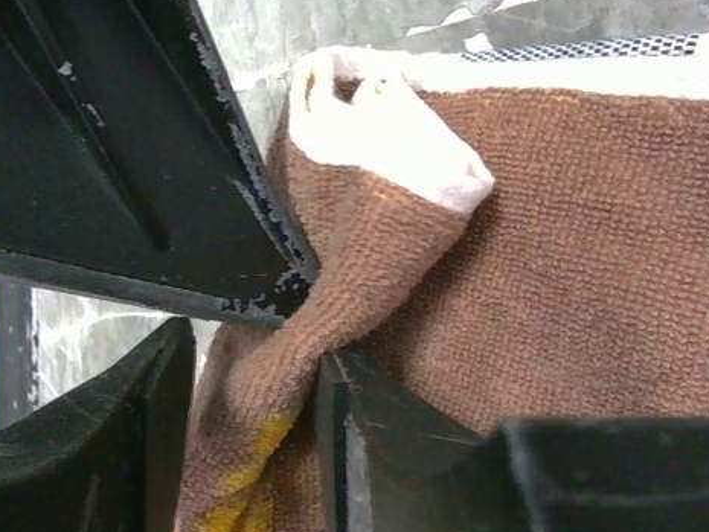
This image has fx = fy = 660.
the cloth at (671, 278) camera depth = 101 mm
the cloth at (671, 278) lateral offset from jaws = 66 mm right
